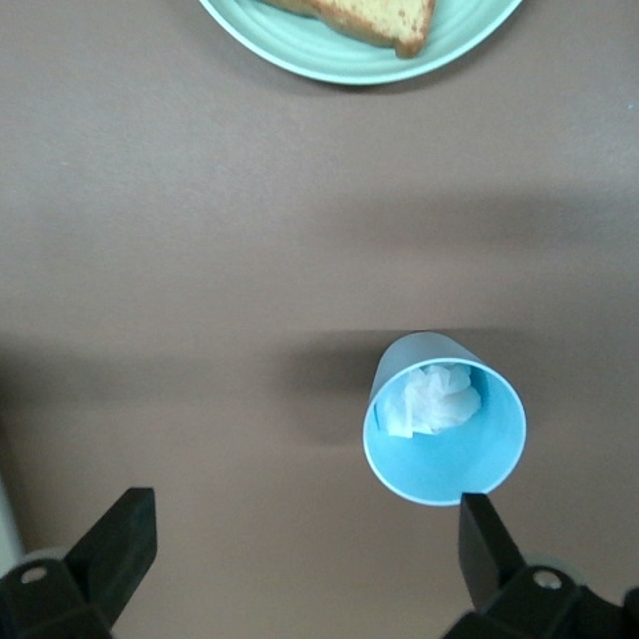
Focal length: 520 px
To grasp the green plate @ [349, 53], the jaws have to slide right.
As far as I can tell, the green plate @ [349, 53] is 26.7 cm from the camera.
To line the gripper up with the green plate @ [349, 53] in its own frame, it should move 1.4 cm to the right and 19.4 cm up.
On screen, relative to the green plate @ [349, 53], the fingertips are lower.
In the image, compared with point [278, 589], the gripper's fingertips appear higher.
